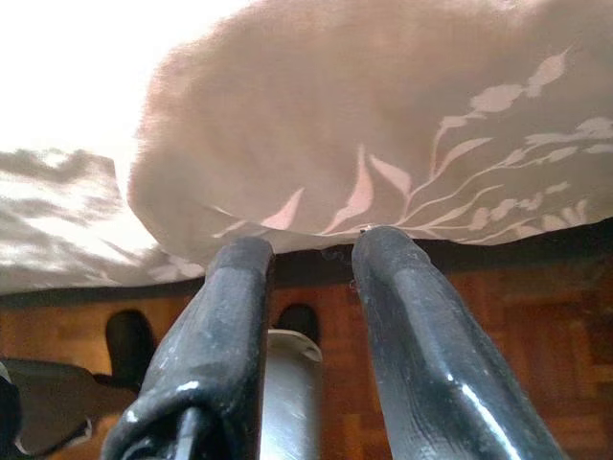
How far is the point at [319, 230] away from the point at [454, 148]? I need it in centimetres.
7.7

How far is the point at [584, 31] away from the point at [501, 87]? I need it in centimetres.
2.9

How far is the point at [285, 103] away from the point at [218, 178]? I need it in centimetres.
5.1

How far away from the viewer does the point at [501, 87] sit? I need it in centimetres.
14.7

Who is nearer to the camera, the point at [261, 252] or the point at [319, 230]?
point at [261, 252]

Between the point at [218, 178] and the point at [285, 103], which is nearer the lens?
point at [285, 103]

